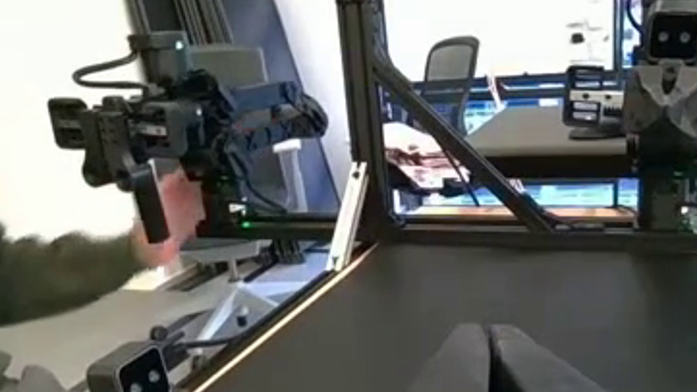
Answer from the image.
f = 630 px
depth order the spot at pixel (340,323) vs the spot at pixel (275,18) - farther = the spot at pixel (275,18)
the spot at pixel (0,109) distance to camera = 2969 millimetres
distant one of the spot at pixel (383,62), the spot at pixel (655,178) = the spot at pixel (383,62)
